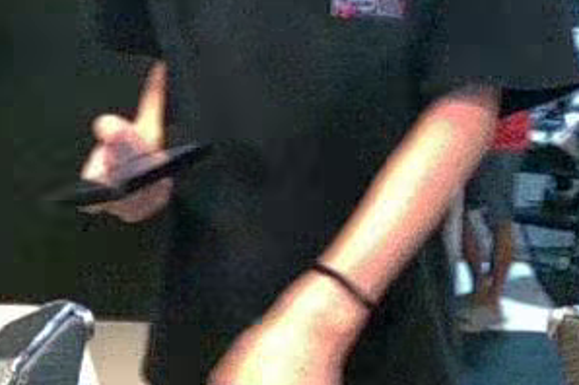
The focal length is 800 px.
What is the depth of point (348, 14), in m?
0.703
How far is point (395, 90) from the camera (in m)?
0.716
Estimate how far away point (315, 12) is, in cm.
71.0
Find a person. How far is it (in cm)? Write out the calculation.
Location: (348, 55)
Endpoints: (92, 131), (494, 131)
Size in the image = 494 − 92 = 402 px
Physical size ≈ 36.3 cm
Distance from the camera = focal length × physical size / size in the image = 800 × 36.3 / 402 = 72.2 cm
